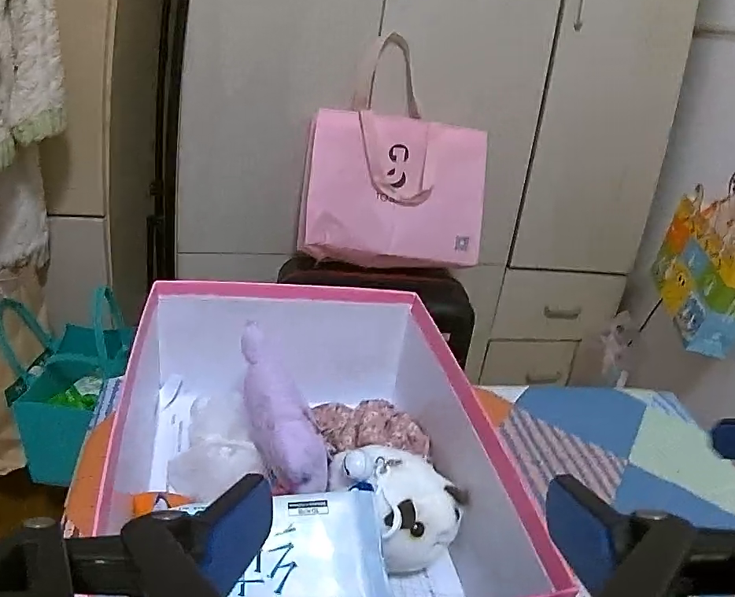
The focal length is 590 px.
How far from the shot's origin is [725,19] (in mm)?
1016

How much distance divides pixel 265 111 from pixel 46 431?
0.686m

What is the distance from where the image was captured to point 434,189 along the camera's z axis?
1.033 meters

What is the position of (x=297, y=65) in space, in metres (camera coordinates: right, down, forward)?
(-0.131, -0.424, 1.006)

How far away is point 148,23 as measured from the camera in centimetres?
114.6

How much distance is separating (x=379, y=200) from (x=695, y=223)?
23.68 inches

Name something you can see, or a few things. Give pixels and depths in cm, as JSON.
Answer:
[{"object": "floral pink cloth", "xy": [374, 421], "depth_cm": 39.5}, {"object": "pink tote bag", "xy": [397, 193], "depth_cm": 102.4}, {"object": "purple plush", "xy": [279, 414], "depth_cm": 33.8}, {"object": "white panda plush", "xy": [423, 512], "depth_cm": 31.7}, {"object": "open pink box", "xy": [478, 521], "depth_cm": 31.9}, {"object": "patchwork cover", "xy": [640, 445], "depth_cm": 50.0}]

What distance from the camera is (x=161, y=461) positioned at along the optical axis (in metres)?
0.397

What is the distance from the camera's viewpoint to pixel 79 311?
4.062 ft

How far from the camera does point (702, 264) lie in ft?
3.121

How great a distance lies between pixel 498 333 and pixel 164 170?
82.8 centimetres

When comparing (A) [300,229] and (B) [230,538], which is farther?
(A) [300,229]

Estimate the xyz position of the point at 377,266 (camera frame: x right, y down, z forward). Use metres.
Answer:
(0.018, -0.059, 1.064)

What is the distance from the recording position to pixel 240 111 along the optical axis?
102.4 centimetres

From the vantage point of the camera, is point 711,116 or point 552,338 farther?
point 552,338

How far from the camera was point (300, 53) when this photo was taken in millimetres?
995

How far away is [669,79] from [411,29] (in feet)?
1.975

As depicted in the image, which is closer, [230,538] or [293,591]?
[230,538]
